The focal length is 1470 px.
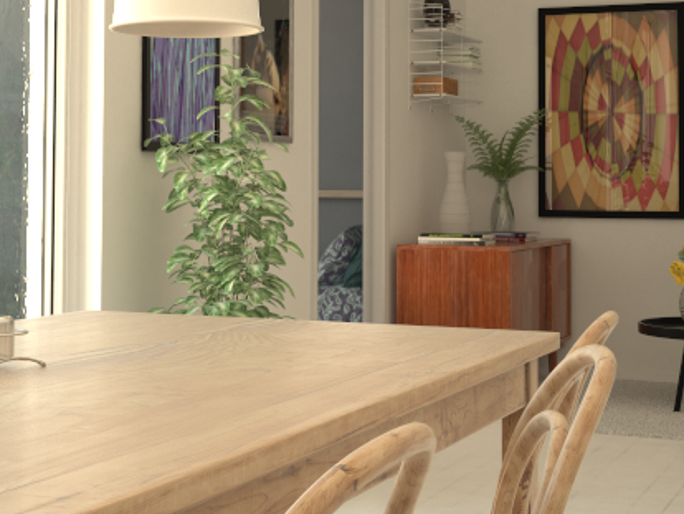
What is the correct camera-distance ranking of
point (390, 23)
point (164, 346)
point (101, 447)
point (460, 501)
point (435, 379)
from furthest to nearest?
point (390, 23) > point (460, 501) > point (164, 346) > point (435, 379) > point (101, 447)

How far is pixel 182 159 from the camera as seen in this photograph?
4.98 meters

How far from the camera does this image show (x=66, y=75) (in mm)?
4437

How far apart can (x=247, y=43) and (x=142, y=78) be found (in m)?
0.80

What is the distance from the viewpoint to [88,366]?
1899 mm

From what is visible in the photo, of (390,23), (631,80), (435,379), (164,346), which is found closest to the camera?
(435,379)

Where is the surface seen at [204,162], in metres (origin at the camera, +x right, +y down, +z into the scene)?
(-0.43, -0.29, 4.49)

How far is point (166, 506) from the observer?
1167 mm

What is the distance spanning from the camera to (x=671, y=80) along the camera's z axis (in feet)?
25.3

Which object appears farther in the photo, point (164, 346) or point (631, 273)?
point (631, 273)

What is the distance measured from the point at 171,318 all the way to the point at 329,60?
19.5 ft

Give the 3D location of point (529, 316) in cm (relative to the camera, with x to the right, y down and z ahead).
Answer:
(89, 28, 712)

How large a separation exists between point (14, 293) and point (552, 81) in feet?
14.3

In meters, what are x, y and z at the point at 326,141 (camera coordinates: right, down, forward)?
(-0.09, -0.67, 8.44)

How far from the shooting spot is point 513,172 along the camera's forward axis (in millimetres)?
7810

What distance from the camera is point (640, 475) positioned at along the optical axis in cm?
526

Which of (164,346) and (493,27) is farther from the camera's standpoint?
(493,27)

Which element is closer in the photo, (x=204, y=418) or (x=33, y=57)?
(x=204, y=418)

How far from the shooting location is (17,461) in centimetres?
124

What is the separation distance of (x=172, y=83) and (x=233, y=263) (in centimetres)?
70

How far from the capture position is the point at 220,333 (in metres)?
2.35

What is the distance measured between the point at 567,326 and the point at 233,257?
12.3 ft

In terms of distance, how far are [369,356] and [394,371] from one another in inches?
6.5
